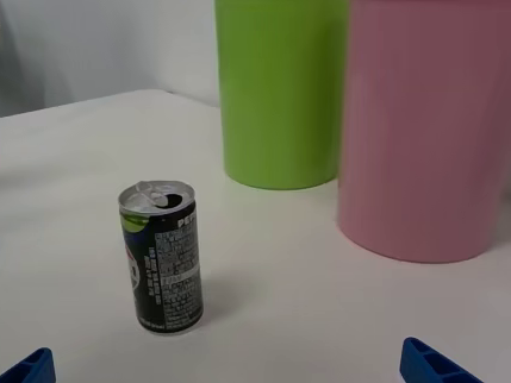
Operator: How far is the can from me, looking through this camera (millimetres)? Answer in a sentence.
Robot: I'd say 303mm.
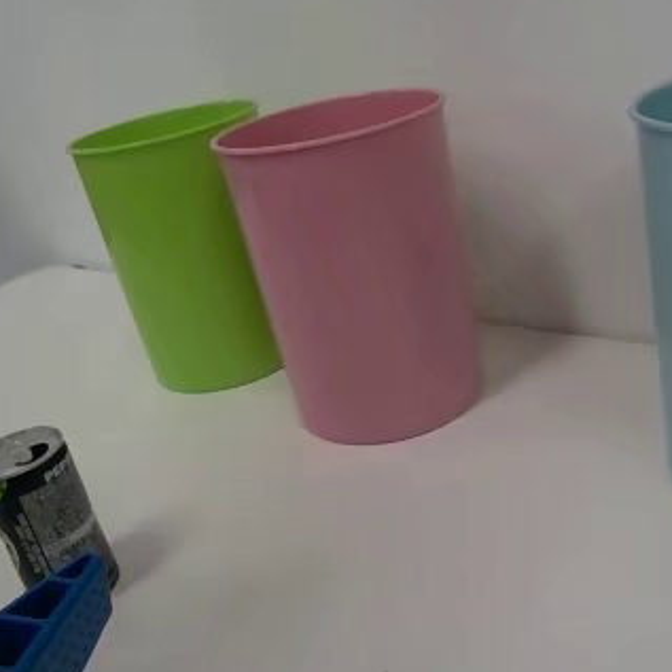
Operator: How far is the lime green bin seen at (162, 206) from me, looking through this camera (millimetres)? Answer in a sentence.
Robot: I'd say 663mm.
